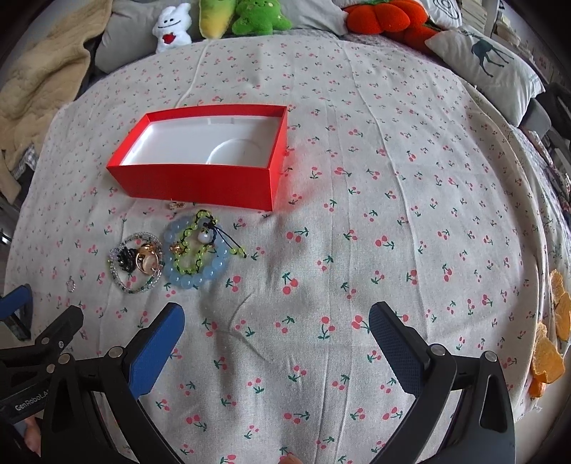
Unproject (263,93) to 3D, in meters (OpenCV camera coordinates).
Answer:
(-0.023, -0.218, 0.272)

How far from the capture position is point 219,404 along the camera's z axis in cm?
12.6

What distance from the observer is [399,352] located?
0.230 ft

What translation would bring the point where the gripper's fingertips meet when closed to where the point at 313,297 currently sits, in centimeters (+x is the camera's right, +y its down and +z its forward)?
(2.6, 0.8, 3.8)

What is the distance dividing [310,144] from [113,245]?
0.839ft

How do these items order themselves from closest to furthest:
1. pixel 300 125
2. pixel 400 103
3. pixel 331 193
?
pixel 331 193
pixel 300 125
pixel 400 103

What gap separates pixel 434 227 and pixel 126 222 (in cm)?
33.3

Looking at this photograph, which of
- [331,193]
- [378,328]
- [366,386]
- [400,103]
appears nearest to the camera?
[378,328]

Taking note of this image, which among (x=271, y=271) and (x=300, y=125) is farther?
(x=300, y=125)

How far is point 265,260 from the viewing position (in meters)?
0.18

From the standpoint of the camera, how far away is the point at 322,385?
0.13 meters

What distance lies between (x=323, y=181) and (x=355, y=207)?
0.04m

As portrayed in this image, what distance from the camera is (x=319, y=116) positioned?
0.26 metres

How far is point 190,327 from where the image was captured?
159mm

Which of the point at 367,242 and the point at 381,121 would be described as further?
the point at 381,121

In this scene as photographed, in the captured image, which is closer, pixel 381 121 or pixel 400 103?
pixel 381 121

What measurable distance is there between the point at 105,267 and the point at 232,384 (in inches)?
7.04

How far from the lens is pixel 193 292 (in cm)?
17.4

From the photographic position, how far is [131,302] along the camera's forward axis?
167mm

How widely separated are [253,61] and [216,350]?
450mm

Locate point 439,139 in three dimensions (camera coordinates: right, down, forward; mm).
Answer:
(248, -157, 243)

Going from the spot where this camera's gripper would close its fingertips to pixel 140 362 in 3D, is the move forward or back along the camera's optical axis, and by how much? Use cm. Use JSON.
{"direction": "back", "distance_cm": 7.0}

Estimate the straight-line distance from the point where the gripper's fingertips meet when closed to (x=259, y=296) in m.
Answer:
0.04

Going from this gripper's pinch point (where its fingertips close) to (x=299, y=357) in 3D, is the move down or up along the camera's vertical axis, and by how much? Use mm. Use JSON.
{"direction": "down", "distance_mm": 48}

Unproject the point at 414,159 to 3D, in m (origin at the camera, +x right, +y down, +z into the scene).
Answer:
(0.172, -0.104, 0.227)

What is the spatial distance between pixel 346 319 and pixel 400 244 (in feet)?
0.29

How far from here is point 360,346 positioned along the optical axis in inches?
5.64
